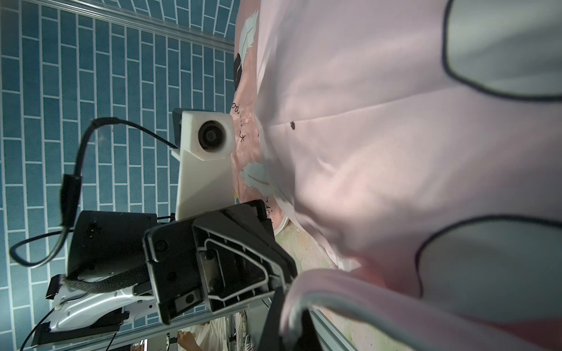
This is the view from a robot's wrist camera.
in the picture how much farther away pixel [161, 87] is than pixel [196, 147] about 58.1 cm
